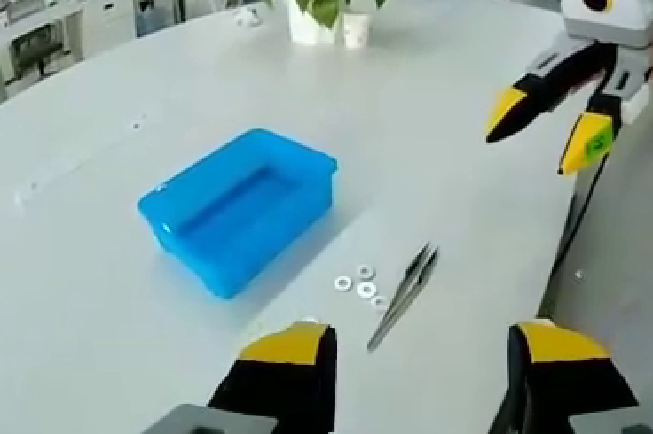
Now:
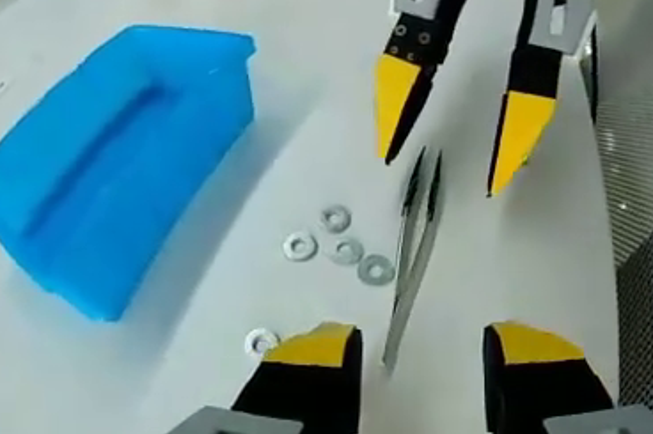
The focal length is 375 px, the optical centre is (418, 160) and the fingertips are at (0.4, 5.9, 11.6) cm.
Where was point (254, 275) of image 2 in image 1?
[315, 293]
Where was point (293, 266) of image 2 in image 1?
[337, 293]
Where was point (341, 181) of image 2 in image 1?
[375, 253]
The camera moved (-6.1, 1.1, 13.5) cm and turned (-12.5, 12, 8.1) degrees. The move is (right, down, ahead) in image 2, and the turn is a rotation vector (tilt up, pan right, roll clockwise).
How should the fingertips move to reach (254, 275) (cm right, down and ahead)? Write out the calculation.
In image 1: (315, 293)
Lens distortion: too large to triangulate
Depth: about 14.8 cm
Right of the camera: about -7.2 cm
Down from the camera: about 5.1 cm
Offset = (right, down, depth) - fingertips = (-7.2, 5.1, 14.8) - (0.4, 5.9, 11.6) = (-7.6, -0.8, 3.2) cm
Would closing now pinch that exact spot? no
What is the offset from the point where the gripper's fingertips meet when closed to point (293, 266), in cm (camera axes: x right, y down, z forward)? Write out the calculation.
In image 1: (337, 293)
Lens distortion: too large to triangulate
Depth: about 15.5 cm
Right of the camera: about -5.5 cm
Down from the camera: about 4.7 cm
Offset = (right, down, depth) - fingertips = (-5.5, 4.7, 15.5) - (0.4, 5.9, 11.6) = (-5.9, -1.2, 3.9) cm
Would closing now pinch that exact spot? no
